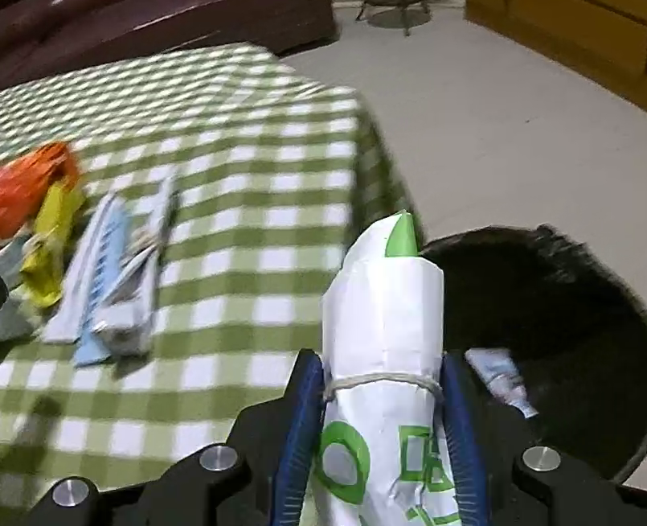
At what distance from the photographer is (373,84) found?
1.585m

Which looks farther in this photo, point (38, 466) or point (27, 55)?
point (27, 55)

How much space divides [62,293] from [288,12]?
182.1 centimetres

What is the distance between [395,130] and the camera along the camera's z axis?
135.2 centimetres

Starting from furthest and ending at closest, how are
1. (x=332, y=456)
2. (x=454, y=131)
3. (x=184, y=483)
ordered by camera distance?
(x=454, y=131) → (x=332, y=456) → (x=184, y=483)

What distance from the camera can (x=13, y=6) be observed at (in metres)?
1.685

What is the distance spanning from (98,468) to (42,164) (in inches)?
7.26

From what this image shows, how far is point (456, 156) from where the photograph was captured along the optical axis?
1.216 m

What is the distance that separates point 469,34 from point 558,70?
1.505ft

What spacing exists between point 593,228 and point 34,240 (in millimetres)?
1037

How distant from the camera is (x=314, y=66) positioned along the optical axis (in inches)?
69.34

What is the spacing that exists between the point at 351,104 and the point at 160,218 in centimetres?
14.6

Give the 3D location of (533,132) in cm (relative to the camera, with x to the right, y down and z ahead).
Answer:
(57.2, -36.0, 125.1)

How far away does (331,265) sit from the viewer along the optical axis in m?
0.208

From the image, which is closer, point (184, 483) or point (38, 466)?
point (184, 483)

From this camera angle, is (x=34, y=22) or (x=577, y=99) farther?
(x=34, y=22)

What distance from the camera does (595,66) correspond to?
136.0 cm

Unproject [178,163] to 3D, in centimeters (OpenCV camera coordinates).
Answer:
(-8.9, -5.9, 29.0)

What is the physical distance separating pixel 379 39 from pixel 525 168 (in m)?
1.032

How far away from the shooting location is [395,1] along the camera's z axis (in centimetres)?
191.5

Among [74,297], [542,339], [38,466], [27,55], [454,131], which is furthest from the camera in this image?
[27,55]

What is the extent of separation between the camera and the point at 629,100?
1285 millimetres

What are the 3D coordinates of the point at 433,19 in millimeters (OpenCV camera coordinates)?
(463, -1072, 1969)
